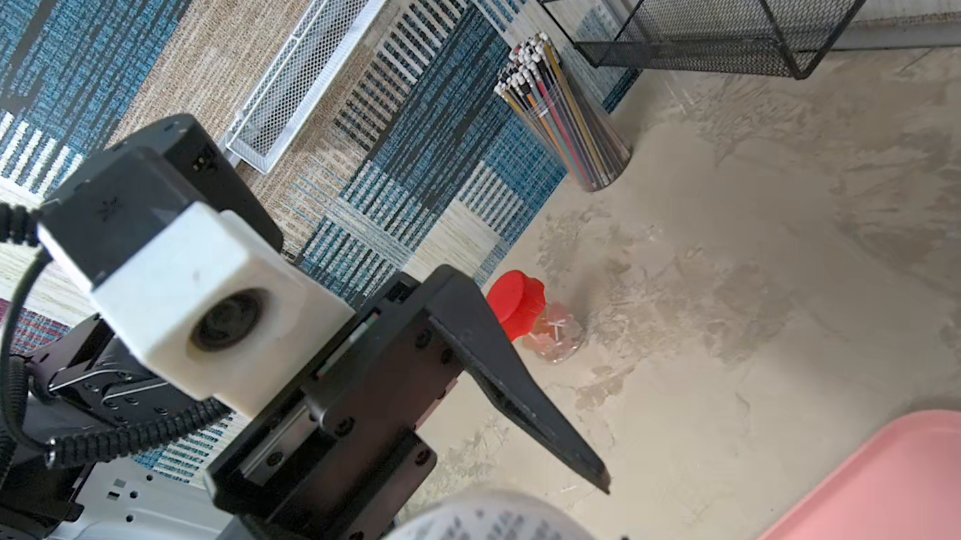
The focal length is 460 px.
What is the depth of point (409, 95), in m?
0.670
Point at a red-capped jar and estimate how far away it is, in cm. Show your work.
Pixel: (533, 318)
Endpoints: (497, 279), (567, 356)
Size in pixels = sqrt((567 - 497)^2 + (356 - 279)^2) = 104 px
Physical size: about 11.4 cm
Depth = focal length * physical size / size in pixels = 460 * 11.4 / 104 = 50.4 cm
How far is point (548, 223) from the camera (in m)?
0.697
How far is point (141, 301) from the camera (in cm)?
9.9
